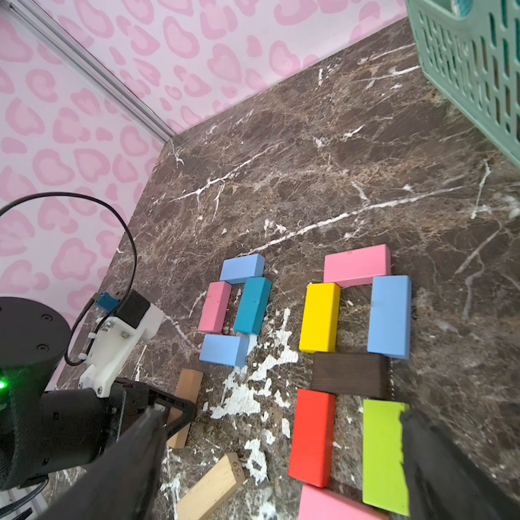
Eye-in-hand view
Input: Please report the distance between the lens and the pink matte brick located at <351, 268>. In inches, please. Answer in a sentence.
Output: From the lens, the pink matte brick located at <351, 268> is about 10.7 inches away.
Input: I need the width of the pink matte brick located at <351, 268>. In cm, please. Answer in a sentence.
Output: The pink matte brick located at <351, 268> is approximately 3.1 centimeters in width.
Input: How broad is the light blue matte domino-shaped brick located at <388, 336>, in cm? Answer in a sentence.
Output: From the image, the width of the light blue matte domino-shaped brick located at <388, 336> is estimated at 3.1 centimeters.
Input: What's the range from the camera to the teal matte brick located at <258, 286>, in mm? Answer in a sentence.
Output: The teal matte brick located at <258, 286> appears at a camera distance of 334 millimeters.
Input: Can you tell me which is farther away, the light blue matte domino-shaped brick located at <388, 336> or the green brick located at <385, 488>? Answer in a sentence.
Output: Of the light blue matte domino-shaped brick located at <388, 336> and the green brick located at <385, 488>, the more distant from the viewpoint is the light blue matte domino-shaped brick.
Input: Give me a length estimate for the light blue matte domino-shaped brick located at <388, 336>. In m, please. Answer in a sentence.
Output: End to end, the light blue matte domino-shaped brick located at <388, 336> spans about 0.061 meters.
